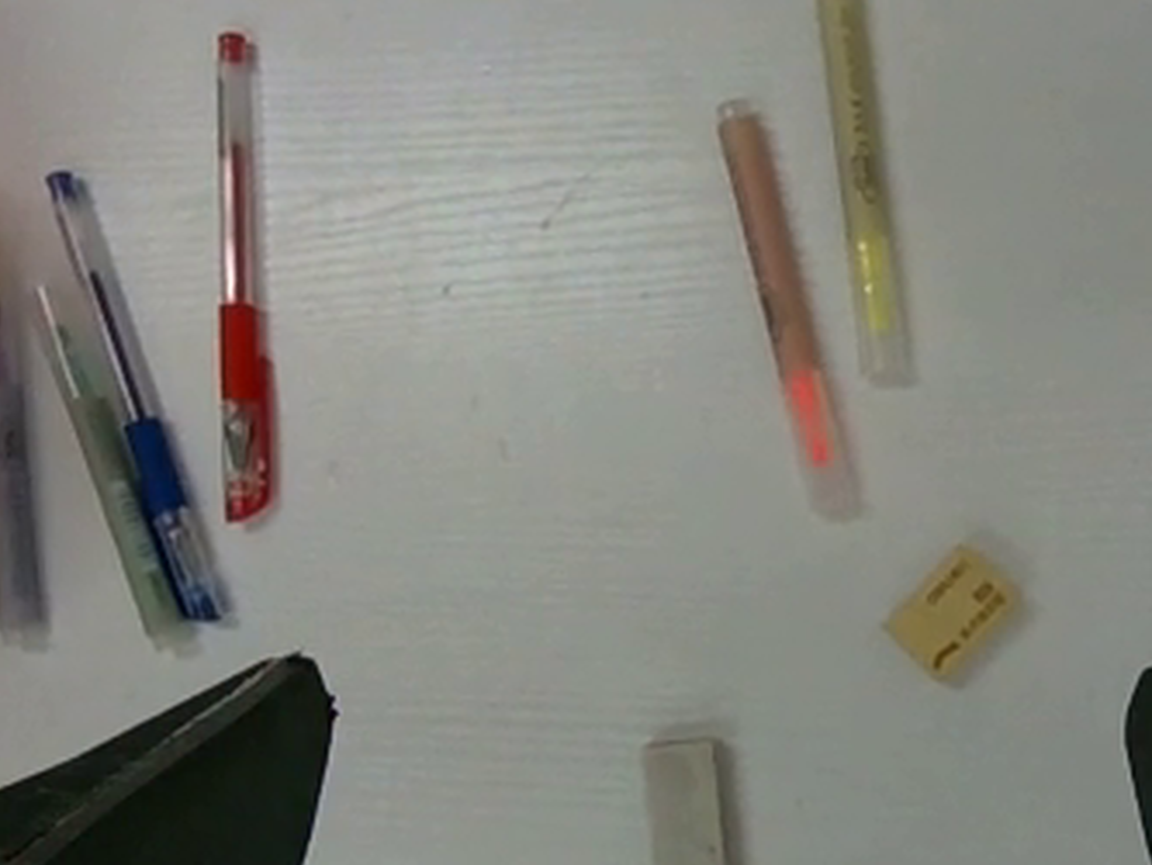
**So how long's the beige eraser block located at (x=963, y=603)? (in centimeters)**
approx. 3.3 cm

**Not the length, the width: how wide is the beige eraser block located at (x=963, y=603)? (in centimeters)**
approx. 2.3 cm

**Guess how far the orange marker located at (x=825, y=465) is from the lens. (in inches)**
approx. 15.0 in

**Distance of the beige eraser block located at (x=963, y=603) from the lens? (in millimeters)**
approx. 363 mm

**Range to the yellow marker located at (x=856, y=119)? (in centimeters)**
approx. 37.8 cm

